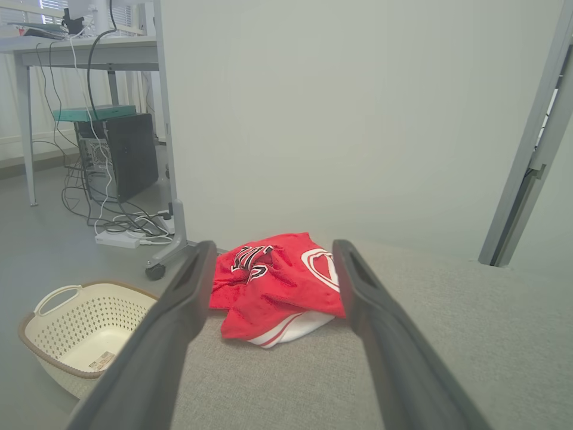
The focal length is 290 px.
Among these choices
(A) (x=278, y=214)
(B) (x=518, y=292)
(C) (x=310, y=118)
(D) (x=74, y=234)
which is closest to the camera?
(B) (x=518, y=292)

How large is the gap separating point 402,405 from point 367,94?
0.769 meters

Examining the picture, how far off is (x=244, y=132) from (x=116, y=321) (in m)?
0.644

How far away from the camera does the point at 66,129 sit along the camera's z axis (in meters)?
2.174

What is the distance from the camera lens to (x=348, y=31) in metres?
0.700

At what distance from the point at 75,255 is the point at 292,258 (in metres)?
1.169

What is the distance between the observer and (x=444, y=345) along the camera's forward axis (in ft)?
0.993

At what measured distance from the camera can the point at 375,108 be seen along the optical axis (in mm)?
732

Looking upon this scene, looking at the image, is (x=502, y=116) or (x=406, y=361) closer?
(x=406, y=361)

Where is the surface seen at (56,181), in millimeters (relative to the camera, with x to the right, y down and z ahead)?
(-1622, -239, 2004)

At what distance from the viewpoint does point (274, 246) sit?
13.96 inches

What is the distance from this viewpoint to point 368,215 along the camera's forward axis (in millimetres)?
824

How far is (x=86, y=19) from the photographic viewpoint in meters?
1.191

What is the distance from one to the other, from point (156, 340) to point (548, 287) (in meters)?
0.561

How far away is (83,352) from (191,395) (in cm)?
64.6

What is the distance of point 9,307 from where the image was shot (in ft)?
2.794

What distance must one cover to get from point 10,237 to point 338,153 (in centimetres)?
149.0

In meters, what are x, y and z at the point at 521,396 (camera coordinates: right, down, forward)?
(0.213, 0.164, 0.251)

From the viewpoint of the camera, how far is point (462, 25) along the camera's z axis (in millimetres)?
619

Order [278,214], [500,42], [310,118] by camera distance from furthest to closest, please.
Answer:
[278,214] → [310,118] → [500,42]

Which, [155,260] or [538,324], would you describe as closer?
[538,324]

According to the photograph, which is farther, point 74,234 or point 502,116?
point 74,234

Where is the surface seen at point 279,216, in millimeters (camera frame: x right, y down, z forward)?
(-23, 6, 935)
